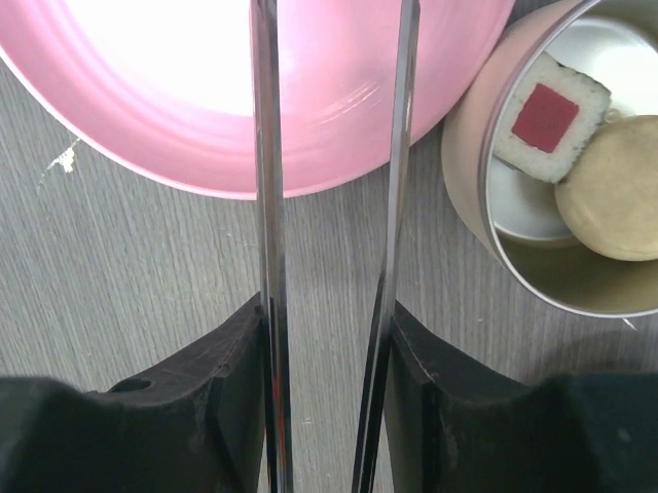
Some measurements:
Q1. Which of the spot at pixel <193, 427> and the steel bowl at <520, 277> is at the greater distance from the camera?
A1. The steel bowl at <520, 277>, by depth.

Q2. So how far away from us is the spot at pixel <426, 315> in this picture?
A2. Roughly 23.5 cm.

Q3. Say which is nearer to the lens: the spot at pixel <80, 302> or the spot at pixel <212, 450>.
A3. It's the spot at pixel <212, 450>.

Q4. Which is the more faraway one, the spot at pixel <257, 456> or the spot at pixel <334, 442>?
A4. Probably the spot at pixel <334, 442>.

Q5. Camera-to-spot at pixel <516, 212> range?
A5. I'd estimate 20.9 cm.

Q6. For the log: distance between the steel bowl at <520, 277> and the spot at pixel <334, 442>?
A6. They're about 16.6 cm apart.

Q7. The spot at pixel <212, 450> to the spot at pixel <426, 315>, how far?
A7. I'd say 17.9 cm.

